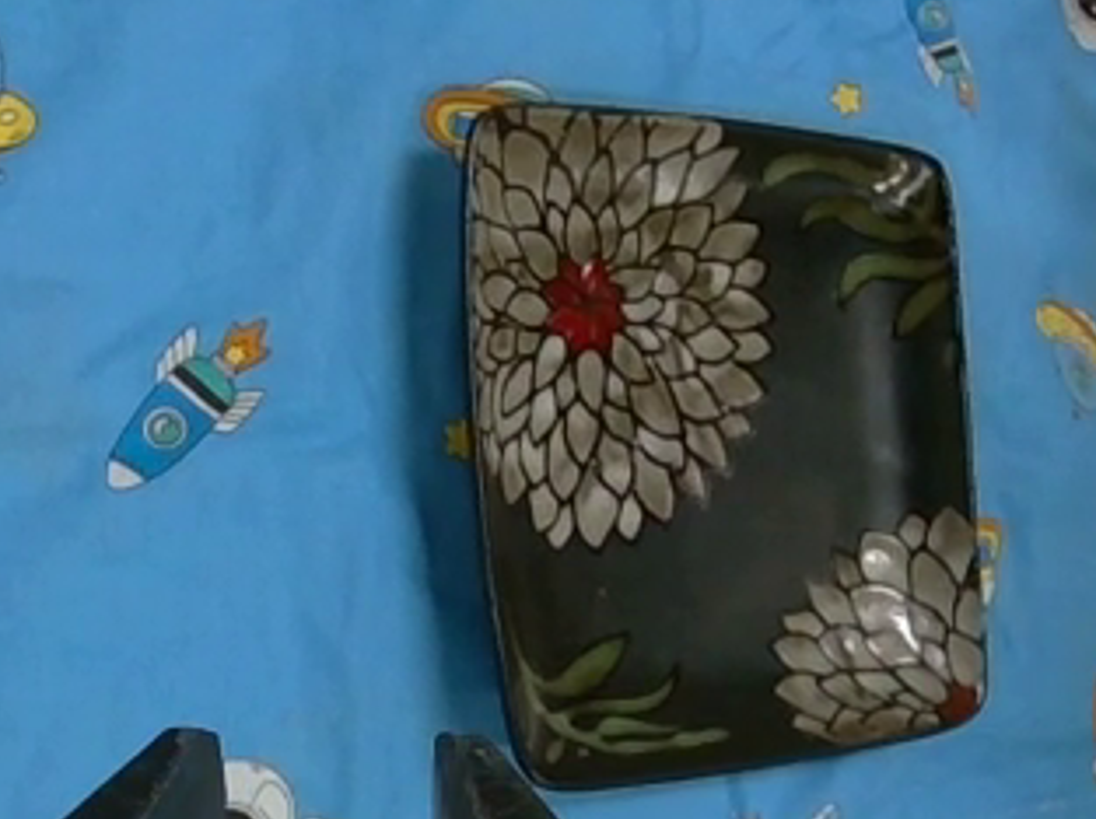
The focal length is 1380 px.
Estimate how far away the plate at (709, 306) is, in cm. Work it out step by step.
Real span ≈ 19.6 cm
Edge pixels: (698, 117), (746, 769)
Span in the image = sqrt((746 - 698)^2 + (769 - 117)^2) = 654 px
Distance from the camera = focal length * real span / span in the image = 1380 * 19.6 / 654 = 41.4 cm
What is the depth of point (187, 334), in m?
0.357
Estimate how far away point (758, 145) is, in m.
0.420
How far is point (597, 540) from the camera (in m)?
0.405
